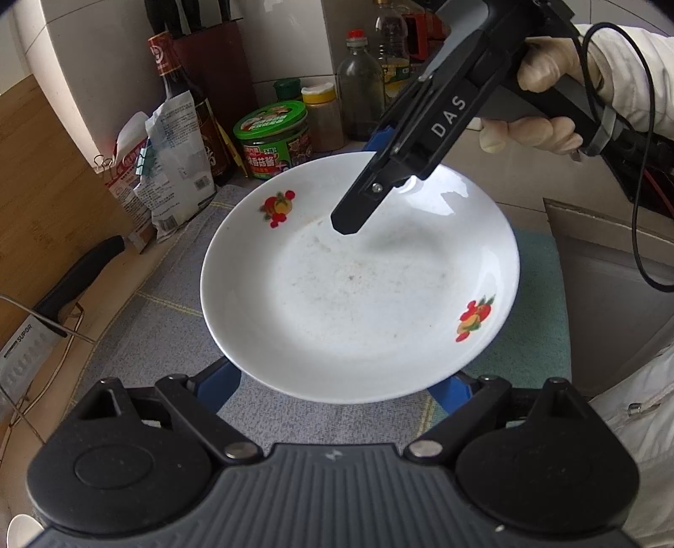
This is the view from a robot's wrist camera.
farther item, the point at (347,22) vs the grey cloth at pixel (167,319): The point at (347,22)
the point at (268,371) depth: 12.7 cm
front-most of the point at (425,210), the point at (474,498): The point at (474,498)
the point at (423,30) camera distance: 41.3 cm
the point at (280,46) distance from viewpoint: 38.1 cm
